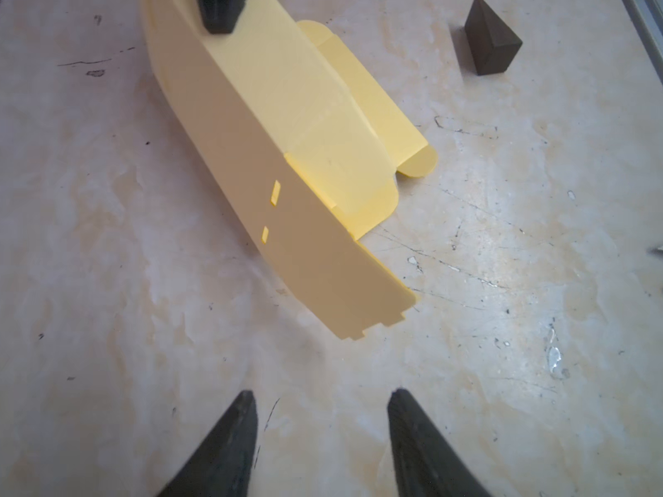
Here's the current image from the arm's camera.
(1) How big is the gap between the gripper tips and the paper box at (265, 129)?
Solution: 113 millimetres.
